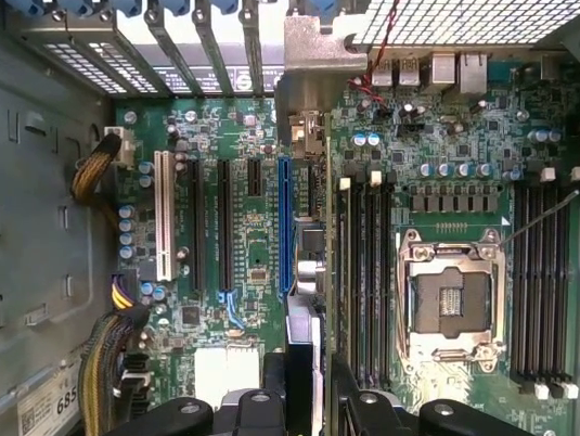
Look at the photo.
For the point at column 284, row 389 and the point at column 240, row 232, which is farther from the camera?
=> point at column 240, row 232
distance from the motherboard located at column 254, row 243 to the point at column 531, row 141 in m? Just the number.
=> 0.204
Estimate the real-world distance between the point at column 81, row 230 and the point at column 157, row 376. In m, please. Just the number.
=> 0.117
